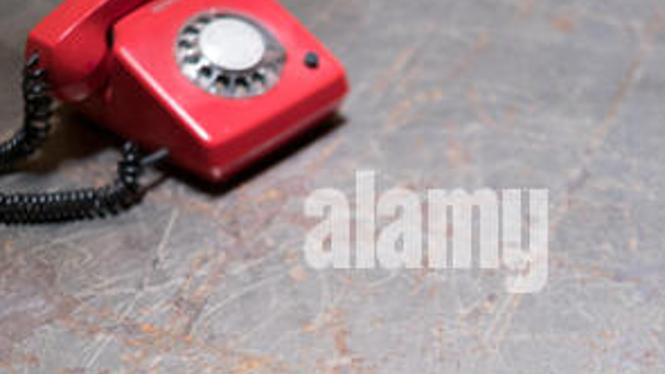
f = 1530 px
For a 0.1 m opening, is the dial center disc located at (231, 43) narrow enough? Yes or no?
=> yes
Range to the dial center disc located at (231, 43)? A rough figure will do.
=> Depth: 1.2 m.
